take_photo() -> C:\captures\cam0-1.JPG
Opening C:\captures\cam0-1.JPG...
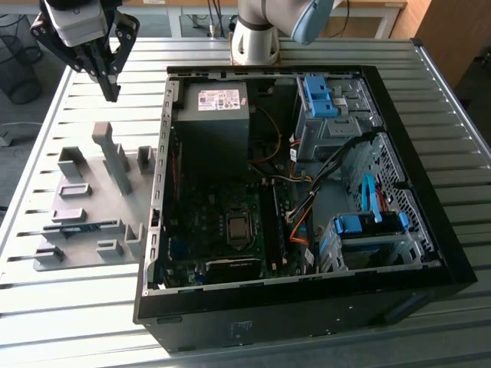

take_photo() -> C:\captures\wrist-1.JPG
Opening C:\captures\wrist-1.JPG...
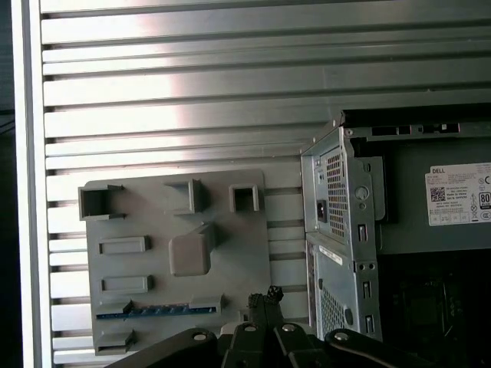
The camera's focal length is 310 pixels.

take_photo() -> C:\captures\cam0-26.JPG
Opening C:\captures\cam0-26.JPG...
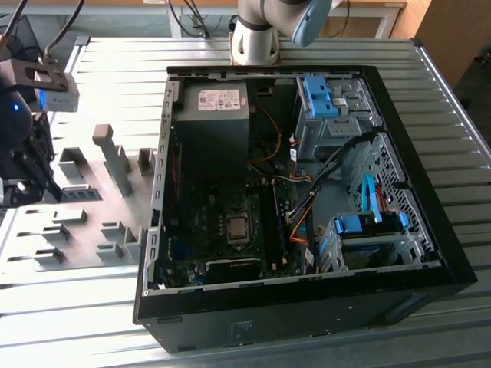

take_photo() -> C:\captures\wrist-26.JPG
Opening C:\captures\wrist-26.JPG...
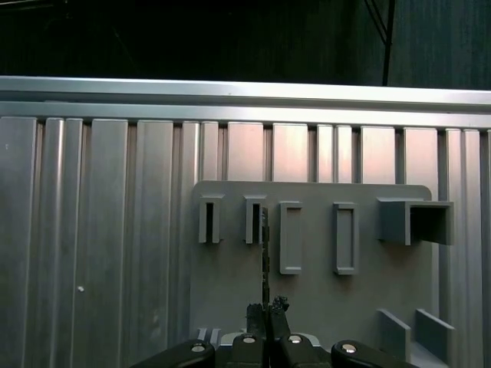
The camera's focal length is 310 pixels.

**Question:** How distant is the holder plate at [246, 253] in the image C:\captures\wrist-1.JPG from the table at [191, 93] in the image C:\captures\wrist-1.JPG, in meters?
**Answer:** Best guess: 0.208 meters.

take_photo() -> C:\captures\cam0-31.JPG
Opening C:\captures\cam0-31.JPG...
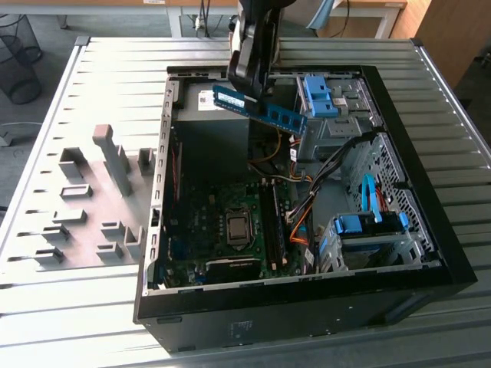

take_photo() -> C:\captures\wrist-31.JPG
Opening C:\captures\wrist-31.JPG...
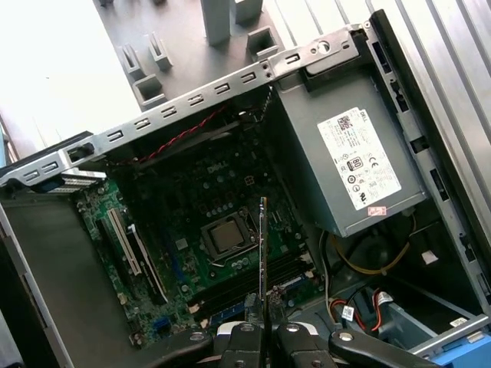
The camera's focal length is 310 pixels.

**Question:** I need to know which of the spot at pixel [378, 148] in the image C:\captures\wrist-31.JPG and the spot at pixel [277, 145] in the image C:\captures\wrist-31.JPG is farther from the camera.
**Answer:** The spot at pixel [277, 145] in the image C:\captures\wrist-31.JPG, it's more distant.

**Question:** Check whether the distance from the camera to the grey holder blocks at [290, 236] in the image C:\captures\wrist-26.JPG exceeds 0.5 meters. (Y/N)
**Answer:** N

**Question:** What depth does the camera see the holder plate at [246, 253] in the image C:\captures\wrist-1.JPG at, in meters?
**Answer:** 0.365 meters from the camera.

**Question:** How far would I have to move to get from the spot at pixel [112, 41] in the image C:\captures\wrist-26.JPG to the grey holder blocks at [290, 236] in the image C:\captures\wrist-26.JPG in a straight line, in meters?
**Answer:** 1.133 meters

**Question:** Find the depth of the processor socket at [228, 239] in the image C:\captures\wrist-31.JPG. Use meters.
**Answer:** Maybe 0.378 meters.

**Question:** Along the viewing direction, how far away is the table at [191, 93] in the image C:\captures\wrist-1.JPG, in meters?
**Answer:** Its depth is about 0.377 meters.

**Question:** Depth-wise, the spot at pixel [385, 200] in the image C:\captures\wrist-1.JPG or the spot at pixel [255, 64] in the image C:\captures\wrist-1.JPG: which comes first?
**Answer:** The spot at pixel [385, 200] in the image C:\captures\wrist-1.JPG is in front.

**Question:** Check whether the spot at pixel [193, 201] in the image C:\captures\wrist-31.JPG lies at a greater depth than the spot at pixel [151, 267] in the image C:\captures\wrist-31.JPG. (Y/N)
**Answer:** Y

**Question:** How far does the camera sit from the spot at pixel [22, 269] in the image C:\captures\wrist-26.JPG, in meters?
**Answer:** Somewhere near 0.255 meters.

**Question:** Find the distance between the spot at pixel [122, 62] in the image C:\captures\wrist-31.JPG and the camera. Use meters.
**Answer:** Approximately 0.389 meters.

